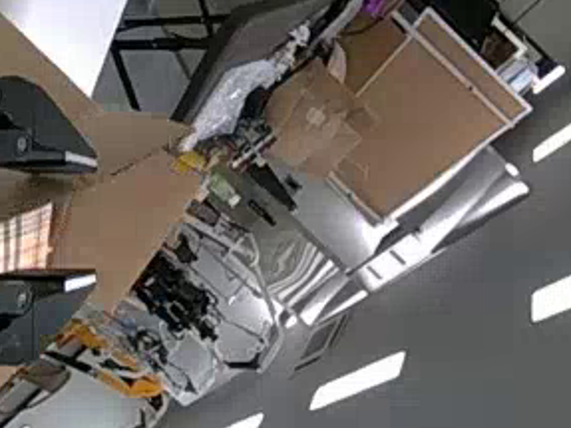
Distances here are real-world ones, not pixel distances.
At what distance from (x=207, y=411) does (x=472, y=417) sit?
17.779ft

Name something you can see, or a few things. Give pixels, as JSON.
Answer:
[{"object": "plaid box", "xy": [12, 243]}]

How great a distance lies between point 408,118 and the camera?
9.853ft

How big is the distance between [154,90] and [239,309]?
429.0cm

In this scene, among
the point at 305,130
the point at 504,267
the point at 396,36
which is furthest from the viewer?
the point at 504,267

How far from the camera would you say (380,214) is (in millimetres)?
3495

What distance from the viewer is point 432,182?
3.182m

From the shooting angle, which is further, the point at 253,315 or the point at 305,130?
the point at 253,315

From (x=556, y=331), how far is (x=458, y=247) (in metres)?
1.900

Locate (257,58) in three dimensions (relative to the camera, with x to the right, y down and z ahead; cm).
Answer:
(-6.8, -37.6, 104.4)

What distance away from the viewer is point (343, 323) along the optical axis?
206.87 inches

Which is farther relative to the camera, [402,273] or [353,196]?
[402,273]

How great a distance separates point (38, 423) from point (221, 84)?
372.83 inches

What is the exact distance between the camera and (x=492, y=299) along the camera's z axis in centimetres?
328.1

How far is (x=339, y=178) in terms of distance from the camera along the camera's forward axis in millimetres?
3464

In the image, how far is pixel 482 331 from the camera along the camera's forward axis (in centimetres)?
306.7

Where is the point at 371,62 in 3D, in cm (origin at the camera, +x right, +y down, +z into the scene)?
(55.8, -99.1, 284.7)

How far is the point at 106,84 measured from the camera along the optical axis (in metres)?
2.196
